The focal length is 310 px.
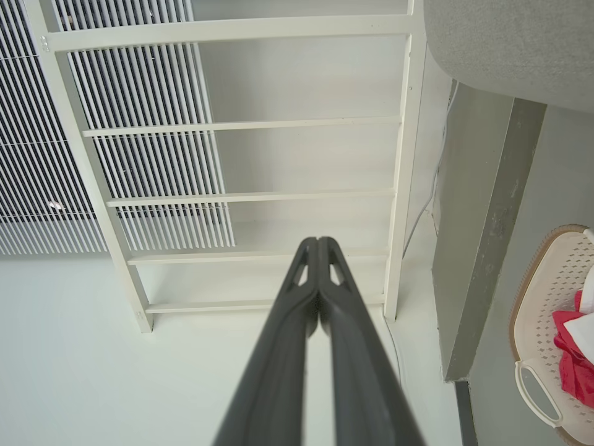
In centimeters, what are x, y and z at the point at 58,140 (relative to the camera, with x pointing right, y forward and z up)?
(-75.0, 96.4, 25.9)

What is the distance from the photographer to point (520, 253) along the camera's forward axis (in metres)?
0.664

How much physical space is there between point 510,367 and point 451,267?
0.286m

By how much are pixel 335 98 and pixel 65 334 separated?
124.3cm

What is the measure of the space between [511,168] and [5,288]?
1721 millimetres

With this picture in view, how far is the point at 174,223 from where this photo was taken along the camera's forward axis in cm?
96.7

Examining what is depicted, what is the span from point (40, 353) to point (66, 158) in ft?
2.285

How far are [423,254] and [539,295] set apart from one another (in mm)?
583

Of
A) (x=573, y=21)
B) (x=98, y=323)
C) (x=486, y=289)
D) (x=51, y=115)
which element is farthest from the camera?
(x=98, y=323)

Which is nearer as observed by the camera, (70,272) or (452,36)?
(452,36)

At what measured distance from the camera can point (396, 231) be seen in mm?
849

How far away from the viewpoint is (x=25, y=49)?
817 millimetres

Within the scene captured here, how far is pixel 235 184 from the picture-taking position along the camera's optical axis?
1071mm

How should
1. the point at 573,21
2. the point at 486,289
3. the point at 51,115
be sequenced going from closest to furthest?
the point at 573,21 < the point at 486,289 < the point at 51,115

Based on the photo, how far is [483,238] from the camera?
703 millimetres

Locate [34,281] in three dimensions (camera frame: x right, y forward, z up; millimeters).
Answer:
(-1007, 1177, -225)

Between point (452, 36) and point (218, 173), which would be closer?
point (452, 36)

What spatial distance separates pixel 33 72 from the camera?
85.0cm

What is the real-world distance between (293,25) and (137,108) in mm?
438

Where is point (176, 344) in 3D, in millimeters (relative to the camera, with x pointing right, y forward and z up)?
(-409, 1057, -418)

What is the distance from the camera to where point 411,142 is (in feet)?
2.415

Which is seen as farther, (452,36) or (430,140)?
(430,140)

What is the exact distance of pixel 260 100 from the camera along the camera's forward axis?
94.5cm
